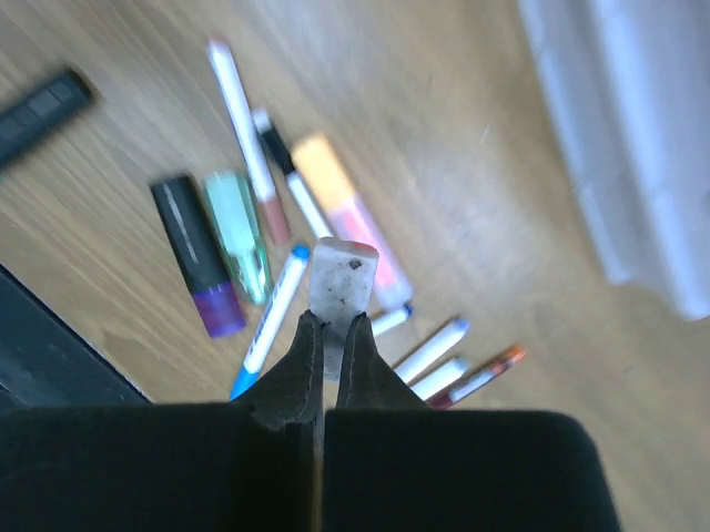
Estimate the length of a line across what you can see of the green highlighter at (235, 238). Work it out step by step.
True span ≈ 2.5 cm
Endpoints: (219, 242), (258, 233)
Span in the image = √((258 - 219)² + (242 - 233)²) = 40 px
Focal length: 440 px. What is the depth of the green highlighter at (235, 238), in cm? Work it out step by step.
Distance from the camera = focal length × true span / span in the image = 440 × 2.5 / 40 = 27.5 cm
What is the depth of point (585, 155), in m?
0.26
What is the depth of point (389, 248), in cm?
28.5
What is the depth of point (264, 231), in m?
0.28
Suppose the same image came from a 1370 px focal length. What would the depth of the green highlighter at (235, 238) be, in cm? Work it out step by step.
Distance from the camera = focal length × true span / span in the image = 1370 × 2.5 / 40 = 85.6 cm
